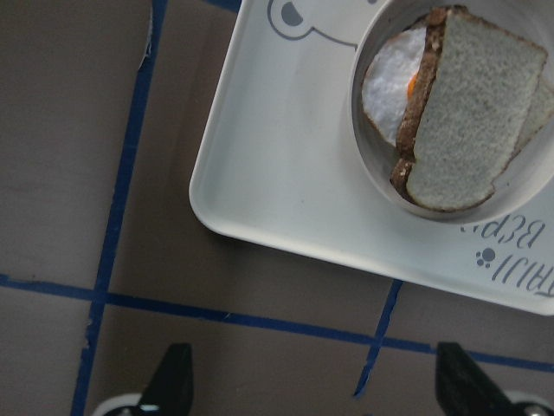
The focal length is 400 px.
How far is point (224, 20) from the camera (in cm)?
32.1
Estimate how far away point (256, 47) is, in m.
0.322
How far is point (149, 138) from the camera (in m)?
0.331
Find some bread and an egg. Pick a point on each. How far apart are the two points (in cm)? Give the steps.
Bread: pixel (468, 107), depth ≈ 27.6 cm
Egg: pixel (389, 80), depth ≈ 30.2 cm
Offset across the image ≈ 5.5 cm
Depth offset = 30.2 - 27.6 = 2.6 cm
Distance = √(offset across the image² + depth offset²) = √(5.5² + 2.6²) = 6.1 cm
